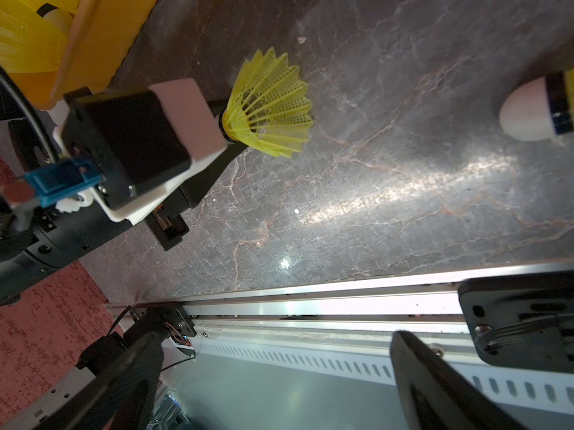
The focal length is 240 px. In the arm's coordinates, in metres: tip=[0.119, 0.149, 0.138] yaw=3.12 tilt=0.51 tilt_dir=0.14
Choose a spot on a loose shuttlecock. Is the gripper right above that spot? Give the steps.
Loose shuttlecock: pixel (550, 108)
Spot straight below the gripper: (357, 199)
Error right in the image: about 0.076 m
Error up in the image: about 0.075 m
Image right, in the arm's axes = (cos(yaw), sin(yaw)) = (cos(3.12), sin(3.12)) = (-1.000, 0.022)
Image up, in the arm's axes = (-sin(yaw), cos(yaw)) = (-0.022, -1.000)
Move = error right * image right + error up * image up = 0.076 * (-1.000, 0.022) + 0.075 * (-0.022, -1.000) = (-0.078, -0.073) m
New position = tip + move = (0.119, 0.149) + (-0.078, -0.073) = (0.041, 0.076) m
Length of the move = sqrt((-0.078)^2 + (-0.073)^2) = 0.107 m
Lined up (within 0.02 m)? 0.107 >= 0.02, so no
